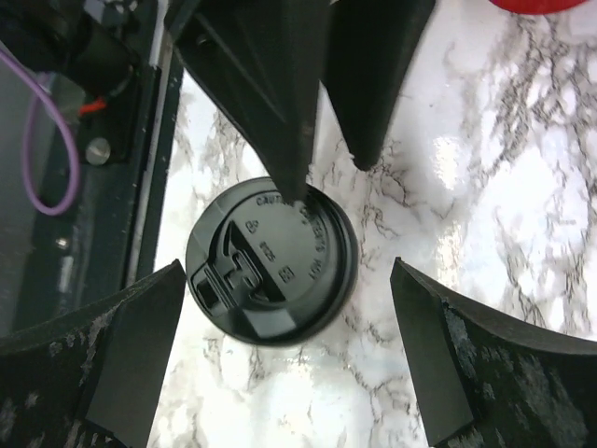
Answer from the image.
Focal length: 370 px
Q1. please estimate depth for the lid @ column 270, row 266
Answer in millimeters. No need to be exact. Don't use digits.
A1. One hundred seventy-seven millimetres.

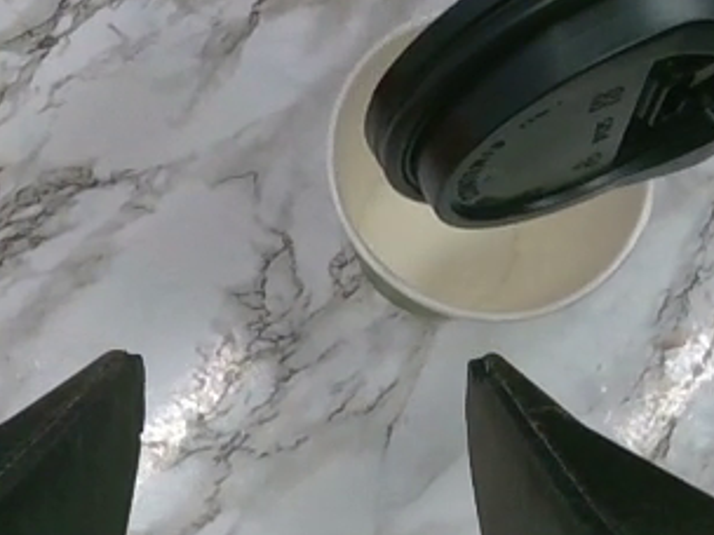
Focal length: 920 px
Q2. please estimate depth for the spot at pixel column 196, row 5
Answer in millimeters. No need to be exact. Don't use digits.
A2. Three hundred sixty-seven millimetres.

